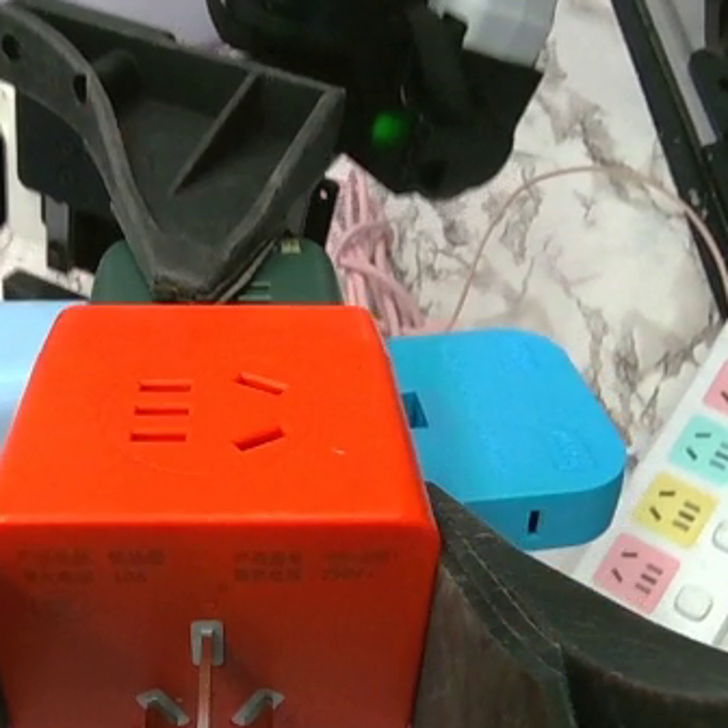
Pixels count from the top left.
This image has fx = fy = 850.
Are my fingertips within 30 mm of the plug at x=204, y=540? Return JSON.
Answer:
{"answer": false}
